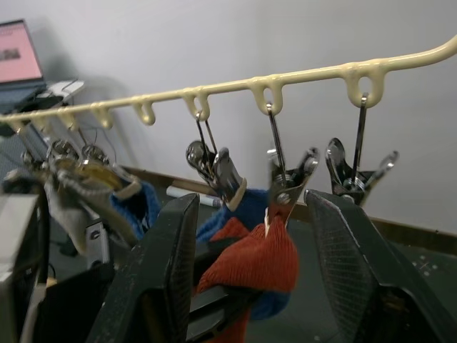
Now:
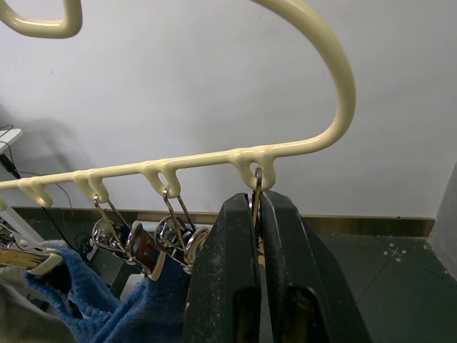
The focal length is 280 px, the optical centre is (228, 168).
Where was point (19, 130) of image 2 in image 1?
[82, 83]
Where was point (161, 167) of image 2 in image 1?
moved
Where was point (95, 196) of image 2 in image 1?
moved
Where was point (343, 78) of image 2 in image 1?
moved
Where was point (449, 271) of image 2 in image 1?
out of view
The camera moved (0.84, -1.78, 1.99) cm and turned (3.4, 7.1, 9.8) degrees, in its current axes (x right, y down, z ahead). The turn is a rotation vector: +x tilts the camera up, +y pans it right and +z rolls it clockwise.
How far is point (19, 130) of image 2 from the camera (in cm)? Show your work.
Match in image 1: (82, 83)
Lens distortion: small
Without the rotation = (82, 83) rotated by (-3.4, -7.1, -9.8) degrees = (25, 125)
Disparity in x = 25 - 19 = 6 px, too small to triangulate
Depth by eye ≈ 91.5 cm
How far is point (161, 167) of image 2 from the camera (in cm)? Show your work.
Match in image 1: it moved, so can't triangulate
Depth by eye ≈ 12.7 cm
